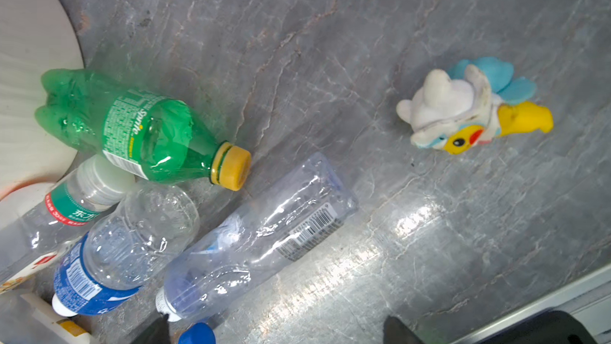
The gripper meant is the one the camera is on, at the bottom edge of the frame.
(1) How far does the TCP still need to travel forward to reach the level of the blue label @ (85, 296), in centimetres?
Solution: The blue label @ (85, 296): 8.1 centimetres.
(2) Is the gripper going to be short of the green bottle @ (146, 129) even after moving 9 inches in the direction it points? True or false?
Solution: false
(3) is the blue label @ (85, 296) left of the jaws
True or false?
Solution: true
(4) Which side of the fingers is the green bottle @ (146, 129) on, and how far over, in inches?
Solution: 3.4 inches to the left, roughly.
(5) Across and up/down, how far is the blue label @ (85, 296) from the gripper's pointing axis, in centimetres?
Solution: Go 15.2 centimetres to the left and 7.4 centimetres down.
